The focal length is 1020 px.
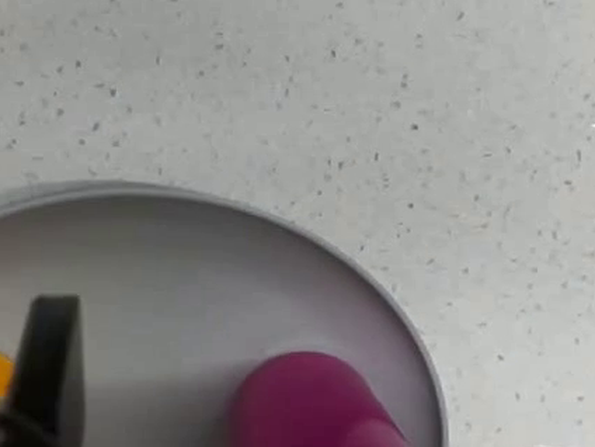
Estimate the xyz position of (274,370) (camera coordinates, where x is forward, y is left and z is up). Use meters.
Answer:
(0.408, 0.010, -0.058)

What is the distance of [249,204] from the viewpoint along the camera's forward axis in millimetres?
387

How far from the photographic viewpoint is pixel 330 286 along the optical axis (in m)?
0.400

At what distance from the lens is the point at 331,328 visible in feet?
1.351

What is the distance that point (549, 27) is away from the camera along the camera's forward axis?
0.375 m

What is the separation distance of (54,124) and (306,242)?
0.339 ft

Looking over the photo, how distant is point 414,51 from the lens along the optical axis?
37.1cm

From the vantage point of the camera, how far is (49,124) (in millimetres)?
360

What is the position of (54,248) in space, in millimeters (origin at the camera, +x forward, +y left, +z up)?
(376, 91, -9)

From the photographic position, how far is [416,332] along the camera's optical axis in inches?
15.90

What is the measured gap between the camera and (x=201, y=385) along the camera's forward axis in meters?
0.417

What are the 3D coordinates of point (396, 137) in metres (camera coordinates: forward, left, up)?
(0.385, -0.035, 0.032)

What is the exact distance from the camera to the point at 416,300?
0.419 meters

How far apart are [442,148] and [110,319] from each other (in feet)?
0.468

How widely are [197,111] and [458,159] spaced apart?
0.100 metres

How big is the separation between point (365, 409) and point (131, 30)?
0.162 meters

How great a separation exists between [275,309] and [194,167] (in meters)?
0.068

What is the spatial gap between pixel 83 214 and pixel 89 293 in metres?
0.035
